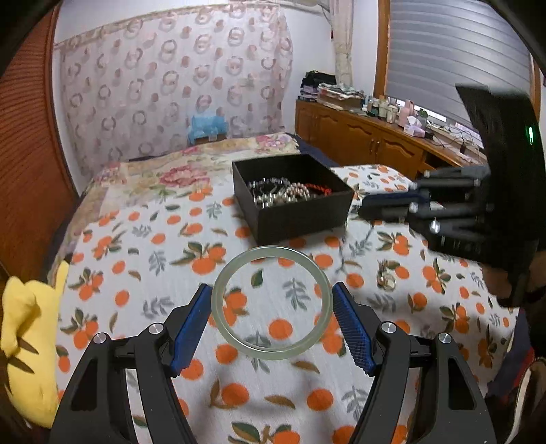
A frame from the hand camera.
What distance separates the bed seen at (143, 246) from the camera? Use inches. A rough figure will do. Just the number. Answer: 9
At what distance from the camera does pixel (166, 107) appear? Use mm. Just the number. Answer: 1502
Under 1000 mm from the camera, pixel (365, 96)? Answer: No
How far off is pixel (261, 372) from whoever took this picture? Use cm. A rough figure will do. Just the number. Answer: 14
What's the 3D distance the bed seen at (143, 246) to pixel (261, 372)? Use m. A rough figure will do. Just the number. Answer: 0.21
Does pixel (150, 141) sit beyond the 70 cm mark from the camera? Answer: Yes
